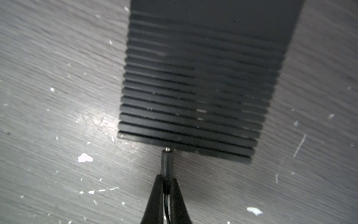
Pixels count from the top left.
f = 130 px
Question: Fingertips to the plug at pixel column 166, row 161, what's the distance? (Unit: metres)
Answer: 0.023 metres

